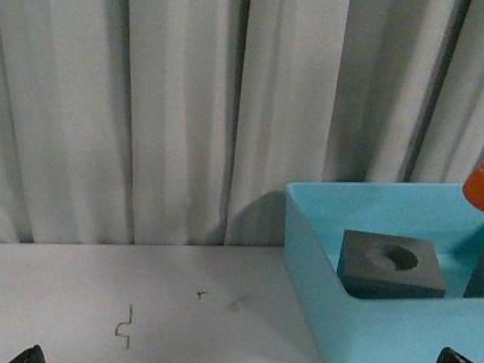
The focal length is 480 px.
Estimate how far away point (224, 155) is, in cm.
56.4
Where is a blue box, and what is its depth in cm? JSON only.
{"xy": [371, 340], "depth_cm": 39.9}
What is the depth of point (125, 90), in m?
0.52
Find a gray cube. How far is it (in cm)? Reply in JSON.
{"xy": [382, 266], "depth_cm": 45.1}
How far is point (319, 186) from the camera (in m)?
0.57
